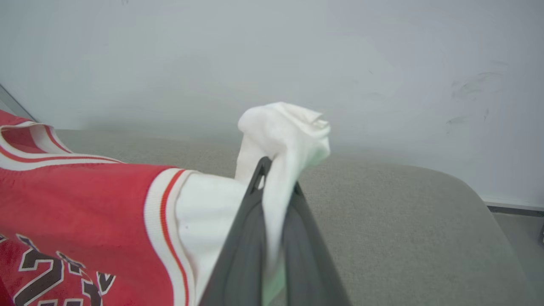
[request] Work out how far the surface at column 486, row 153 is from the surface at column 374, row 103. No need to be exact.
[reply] about 38 cm
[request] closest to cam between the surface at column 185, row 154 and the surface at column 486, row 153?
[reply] the surface at column 185, row 154
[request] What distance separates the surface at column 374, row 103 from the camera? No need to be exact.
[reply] about 50 cm
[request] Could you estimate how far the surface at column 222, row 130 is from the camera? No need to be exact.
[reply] about 63 cm
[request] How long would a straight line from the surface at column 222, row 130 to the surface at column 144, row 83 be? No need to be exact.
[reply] about 24 cm
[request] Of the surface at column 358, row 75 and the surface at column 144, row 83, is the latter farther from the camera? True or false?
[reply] true
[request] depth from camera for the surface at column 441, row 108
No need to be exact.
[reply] about 48 cm
